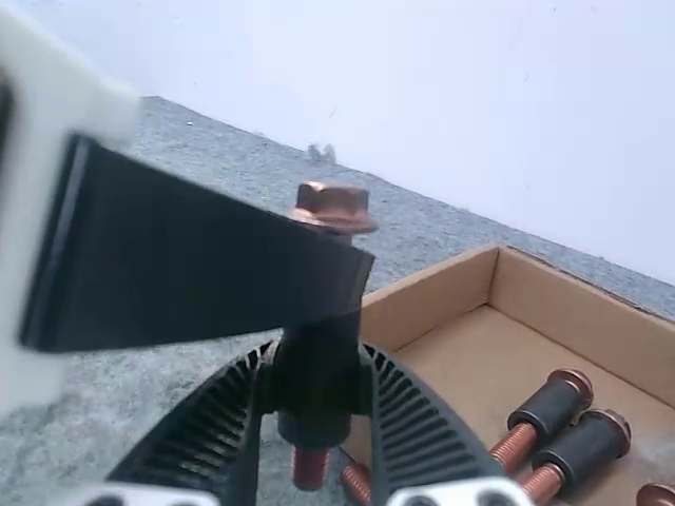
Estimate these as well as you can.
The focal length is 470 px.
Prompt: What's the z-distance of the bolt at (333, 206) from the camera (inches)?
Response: Around 3.9 inches.

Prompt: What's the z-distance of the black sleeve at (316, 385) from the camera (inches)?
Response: Around 4.5 inches.

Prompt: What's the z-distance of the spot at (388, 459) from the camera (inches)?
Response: Around 3.3 inches.

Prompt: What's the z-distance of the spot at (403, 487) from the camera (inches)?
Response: Around 3.0 inches.

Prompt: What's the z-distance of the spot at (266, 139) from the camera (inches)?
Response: Around 22.5 inches.

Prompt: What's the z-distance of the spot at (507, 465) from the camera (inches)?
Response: Around 7.3 inches.

